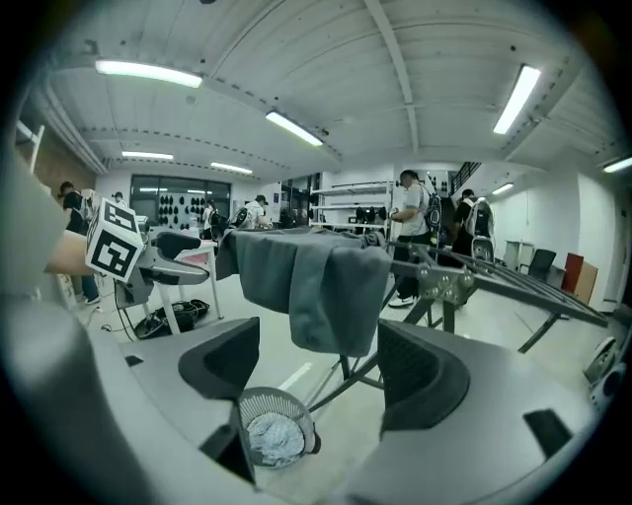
### What's the length of the vector from the surface at <372, 350> to the surface at <274, 289>?
115.3cm

### How far is the surface at <223, 311> to the surface at <198, 309>?
29.8cm

### Which one is more distant from the lens: the surface at <328, 347> or the surface at <278, 372>?
the surface at <278, 372>

### The surface at <372, 350> vs the surface at <223, 311>: is the first one farther from the camera?
no

### Compute the depth of the surface at <198, 309> in camera coordinates.
123.8cm

